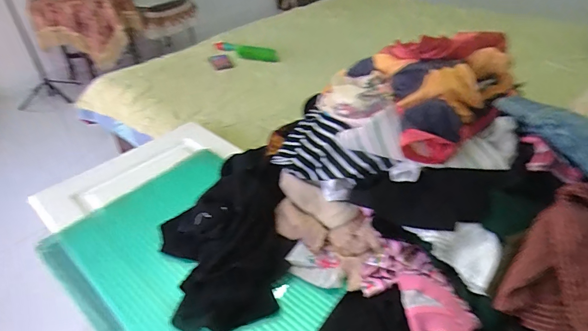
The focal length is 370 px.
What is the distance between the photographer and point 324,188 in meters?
0.628

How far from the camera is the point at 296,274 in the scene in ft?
2.026

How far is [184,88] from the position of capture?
44.88 inches

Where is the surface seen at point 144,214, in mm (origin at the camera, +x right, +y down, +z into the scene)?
(-284, 94, 697)

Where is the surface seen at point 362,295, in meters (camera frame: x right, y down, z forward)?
(0.105, 0.200, 0.562)

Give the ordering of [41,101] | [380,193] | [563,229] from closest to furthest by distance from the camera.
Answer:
1. [563,229]
2. [380,193]
3. [41,101]

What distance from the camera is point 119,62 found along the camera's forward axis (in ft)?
6.110

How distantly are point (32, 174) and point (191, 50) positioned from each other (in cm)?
83.1

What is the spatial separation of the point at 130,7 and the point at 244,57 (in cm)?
59.2

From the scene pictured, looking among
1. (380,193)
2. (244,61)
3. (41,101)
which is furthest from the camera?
(41,101)

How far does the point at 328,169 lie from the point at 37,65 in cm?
159.9

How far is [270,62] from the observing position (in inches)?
51.98

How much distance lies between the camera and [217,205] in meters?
0.638

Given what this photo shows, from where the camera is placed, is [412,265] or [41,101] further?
[41,101]

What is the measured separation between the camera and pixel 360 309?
0.552 meters

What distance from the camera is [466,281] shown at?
49.6cm

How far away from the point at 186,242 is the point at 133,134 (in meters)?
0.631

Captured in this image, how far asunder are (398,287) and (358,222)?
12.2 cm

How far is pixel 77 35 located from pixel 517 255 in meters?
1.652

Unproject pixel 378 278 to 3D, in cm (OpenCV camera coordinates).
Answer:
(13.0, 17.3, 55.9)

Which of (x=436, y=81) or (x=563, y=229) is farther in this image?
(x=436, y=81)

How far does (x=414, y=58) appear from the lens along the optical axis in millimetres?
539

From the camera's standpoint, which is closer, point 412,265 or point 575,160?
point 575,160
